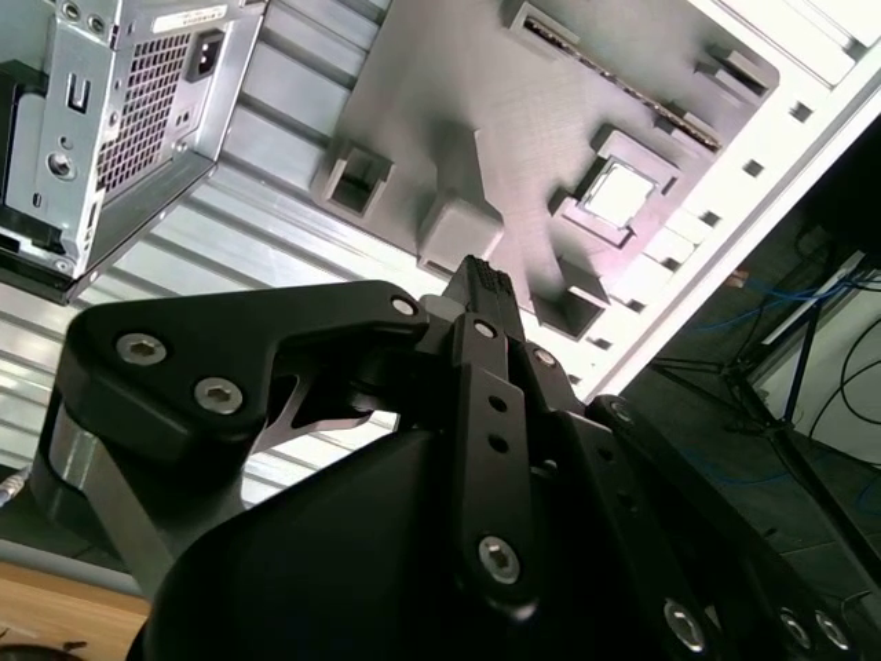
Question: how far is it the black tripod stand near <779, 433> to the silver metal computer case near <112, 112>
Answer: 131.4 centimetres

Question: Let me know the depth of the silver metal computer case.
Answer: 17.5 centimetres

